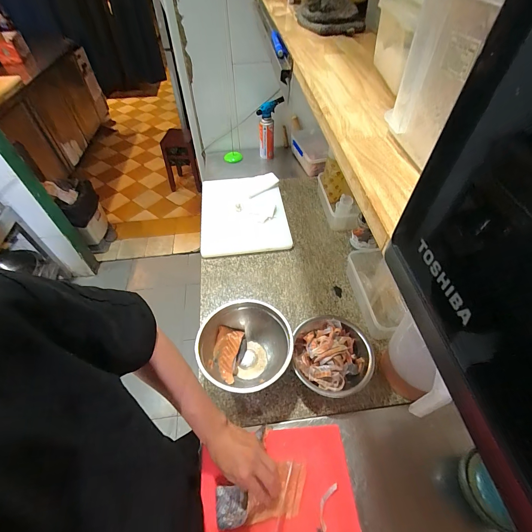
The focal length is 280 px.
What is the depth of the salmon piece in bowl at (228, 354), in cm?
68.4
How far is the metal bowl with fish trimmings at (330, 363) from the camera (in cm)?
65.9
